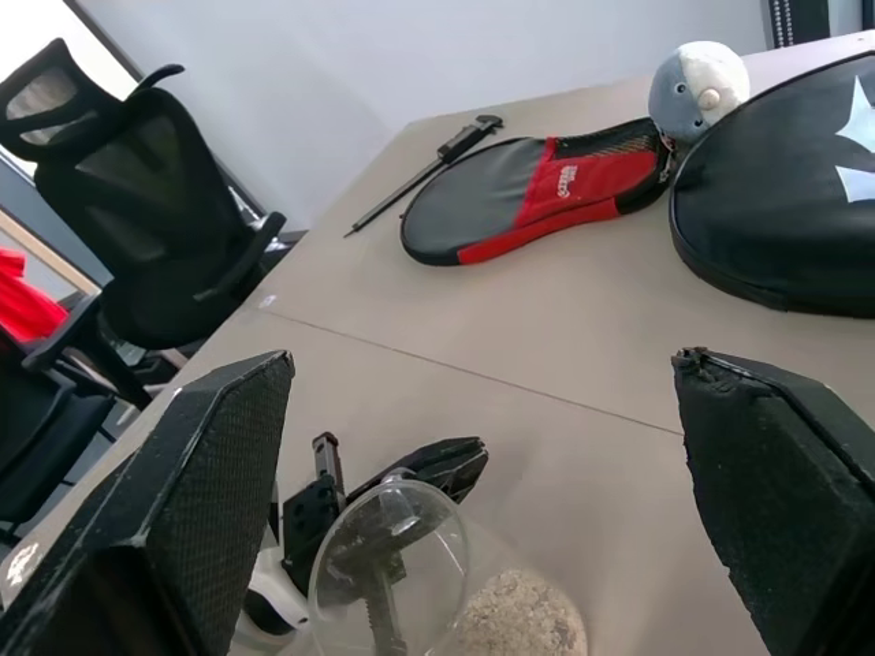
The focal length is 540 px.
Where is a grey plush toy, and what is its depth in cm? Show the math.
Position in the image: (703, 81)
Edge pixels: (670, 56), (720, 118)
Span in the image = √((720 − 670)² + (118 − 56)²) = 80 px
Actual span ≈ 6.1 cm
Depth = focal length × actual span / span in the image = 540 × 6.1 / 80 = 41.2 cm
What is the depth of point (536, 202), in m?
0.482
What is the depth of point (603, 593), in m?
0.253
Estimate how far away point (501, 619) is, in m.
0.224
